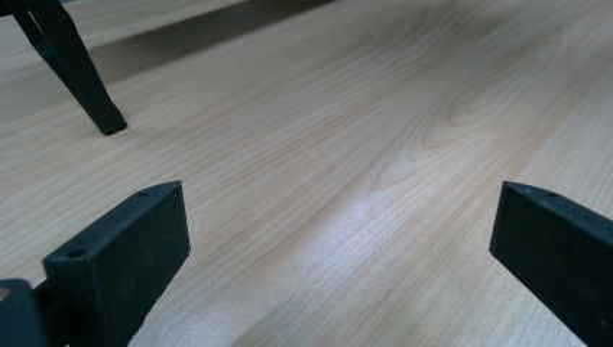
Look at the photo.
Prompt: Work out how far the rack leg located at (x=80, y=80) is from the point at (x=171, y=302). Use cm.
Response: They're about 9.5cm apart.

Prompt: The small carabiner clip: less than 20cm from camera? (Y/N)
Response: No small carabiner clip in view, so I can't say.

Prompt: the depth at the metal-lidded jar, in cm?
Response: I don't see a metal-lidded jar.

